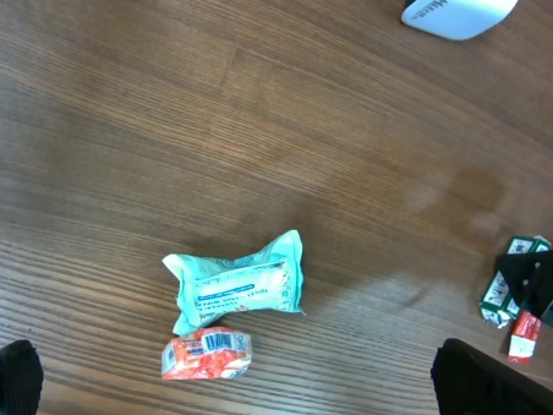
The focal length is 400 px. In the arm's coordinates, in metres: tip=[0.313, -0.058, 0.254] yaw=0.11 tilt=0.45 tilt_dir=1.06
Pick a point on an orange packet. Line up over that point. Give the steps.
Orange packet: at (209, 354)
Spot straight below the gripper: (156, 230)
Gap right in the picture ~ 0.039 m
Gap up in the picture ~ -0.099 m
Picture right, in the arm's axes = (cos(yaw), sin(yaw)) = (cos(0.11), sin(0.11)) = (0.994, 0.110)
Picture up, in the arm's axes = (-sin(yaw), cos(yaw)) = (-0.110, 0.994)
Move = gap right * picture right + gap up * picture up = 0.039 * (0.994, 0.110) + (-0.099) * (-0.110, 0.994) = (0.050, -0.094) m
New position = tip + move = (0.313, -0.058) + (0.050, -0.094) = (0.363, -0.152) m
Distance to move = sqrt(0.050**2 + (-0.094)**2) = 0.106 m
Lined up already (within 0.02 m)? 0.106 >= 0.02, so no
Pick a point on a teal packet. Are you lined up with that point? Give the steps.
Teal packet: at (253, 282)
Spot straight below the gripper: (156, 230)
Gap right in the picture ~ 0.077 m
Gap up in the picture ~ -0.040 m
Picture right, in the arm's axes = (cos(yaw), sin(yaw)) = (cos(0.11), sin(0.11)) = (0.994, 0.110)
Picture up, in the arm's axes = (-sin(yaw), cos(yaw)) = (-0.110, 0.994)
Move = gap right * picture right + gap up * picture up = 0.077 * (0.994, 0.110) + (-0.040) * (-0.110, 0.994) = (0.081, -0.031) m
New position = tip + move = (0.313, -0.058) + (0.081, -0.031) = (0.394, -0.089) m
Distance to move = sqrt(0.081**2 + (-0.031)**2) = 0.087 m
Lined up (within 0.02 m)? 0.087 >= 0.02, so no
